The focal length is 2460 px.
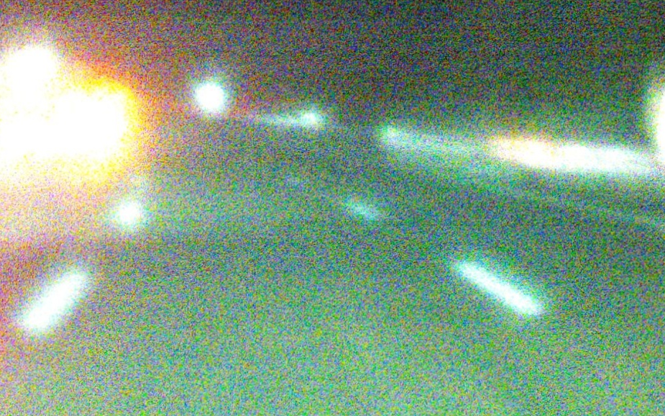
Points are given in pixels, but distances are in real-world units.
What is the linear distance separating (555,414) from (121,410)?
2.20m

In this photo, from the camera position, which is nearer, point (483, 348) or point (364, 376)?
point (364, 376)

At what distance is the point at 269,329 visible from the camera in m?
17.7

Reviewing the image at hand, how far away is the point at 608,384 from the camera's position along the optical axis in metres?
14.3

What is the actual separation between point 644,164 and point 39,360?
27.8 metres

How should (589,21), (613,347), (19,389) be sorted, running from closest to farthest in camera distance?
(19,389)
(613,347)
(589,21)

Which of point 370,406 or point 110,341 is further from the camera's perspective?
point 110,341

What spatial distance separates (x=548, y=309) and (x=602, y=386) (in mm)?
5941

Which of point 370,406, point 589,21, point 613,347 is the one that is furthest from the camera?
point 589,21

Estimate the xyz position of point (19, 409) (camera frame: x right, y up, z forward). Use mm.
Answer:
(-1622, -1038, 12779)

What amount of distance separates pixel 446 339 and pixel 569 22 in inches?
1762

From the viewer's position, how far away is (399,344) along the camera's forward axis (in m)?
16.4

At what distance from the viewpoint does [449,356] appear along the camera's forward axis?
16.1 metres

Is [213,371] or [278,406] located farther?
[213,371]

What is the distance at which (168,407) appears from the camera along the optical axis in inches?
505

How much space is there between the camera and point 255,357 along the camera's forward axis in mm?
15610

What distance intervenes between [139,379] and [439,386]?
6.01 feet

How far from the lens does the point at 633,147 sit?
42239mm

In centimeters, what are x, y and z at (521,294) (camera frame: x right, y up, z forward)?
(166, -75, 2165)

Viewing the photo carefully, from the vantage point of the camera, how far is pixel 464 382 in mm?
14521

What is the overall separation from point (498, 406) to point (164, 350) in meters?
3.79

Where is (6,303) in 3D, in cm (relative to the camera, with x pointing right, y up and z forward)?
(-282, -82, 2136)

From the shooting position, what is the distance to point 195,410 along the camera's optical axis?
41.5ft
